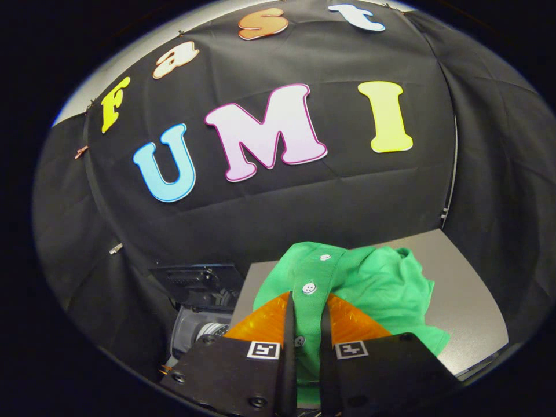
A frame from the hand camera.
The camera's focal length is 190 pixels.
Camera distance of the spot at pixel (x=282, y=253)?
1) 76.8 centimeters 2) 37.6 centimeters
1)
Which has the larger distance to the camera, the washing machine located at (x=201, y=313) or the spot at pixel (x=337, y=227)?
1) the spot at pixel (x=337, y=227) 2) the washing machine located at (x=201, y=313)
1)
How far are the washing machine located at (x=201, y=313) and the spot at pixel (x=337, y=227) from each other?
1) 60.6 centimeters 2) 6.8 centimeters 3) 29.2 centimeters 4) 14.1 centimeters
1)
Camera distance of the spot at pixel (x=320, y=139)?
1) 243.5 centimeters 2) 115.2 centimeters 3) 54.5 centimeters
3)
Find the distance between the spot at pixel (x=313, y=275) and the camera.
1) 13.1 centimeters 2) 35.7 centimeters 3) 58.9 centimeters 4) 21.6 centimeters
1)
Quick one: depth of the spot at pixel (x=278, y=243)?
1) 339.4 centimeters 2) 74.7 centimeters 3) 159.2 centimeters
2)
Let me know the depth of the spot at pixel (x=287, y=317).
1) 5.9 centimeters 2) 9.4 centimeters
2)
